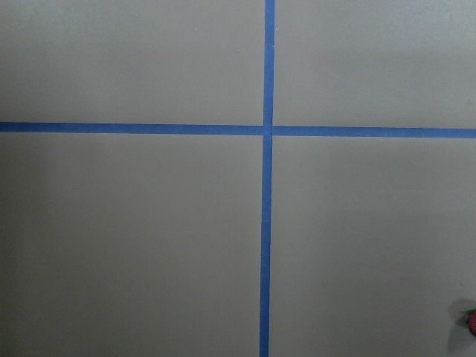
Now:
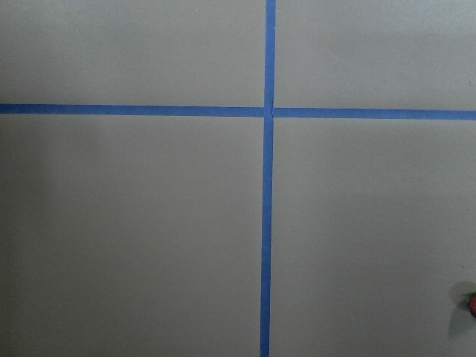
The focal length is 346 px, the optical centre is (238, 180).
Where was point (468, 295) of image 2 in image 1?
[467, 313]
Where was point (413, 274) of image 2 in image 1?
[412, 292]
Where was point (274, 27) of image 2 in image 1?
[273, 46]
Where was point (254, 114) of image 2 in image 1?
[253, 133]
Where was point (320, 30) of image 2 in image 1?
[319, 49]
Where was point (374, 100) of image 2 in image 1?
[373, 119]
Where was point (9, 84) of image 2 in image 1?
[8, 102]
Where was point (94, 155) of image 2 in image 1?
[93, 173]
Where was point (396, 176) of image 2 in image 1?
[394, 194]
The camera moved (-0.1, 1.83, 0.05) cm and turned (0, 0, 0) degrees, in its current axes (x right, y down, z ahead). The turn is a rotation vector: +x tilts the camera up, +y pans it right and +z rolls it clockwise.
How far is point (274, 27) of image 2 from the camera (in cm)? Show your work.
Same point in image 1: (273, 46)
Lens distortion: small
Corrected for the turn = (273, 46) rotated by (0, 0, 0) degrees = (273, 46)
Shift in y = 46 − 27 = 19 px
Pixels from centre = 46 − 180 = -134 px
Depth = (focal length × move down − pixels from centre × move ahead) ÷ shift = (346 × 1.83 − (-134) × 0.05) ÷ 19 = (633.18 − (-6.7)) ÷ 19 = 639.88 ÷ 19 = 33.7 cm
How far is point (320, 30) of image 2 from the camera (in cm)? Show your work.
Same point in image 1: (319, 49)
Lens distortion: small
Corrected for the turn = (319, 49) rotated by (0, 0, 0) degrees = (319, 49)
Shift in y = 49 − 30 = 19 px
Pixels from centre = 49 − 180 = -131 px
Depth = (focal length × move down − pixels from centre × move ahead) ÷ shift = (346 × 1.83 − (-131) × 0.05) ÷ 19 = (633.18 − (-6.55)) ÷ 19 = 639.73 ÷ 19 = 33.7 cm
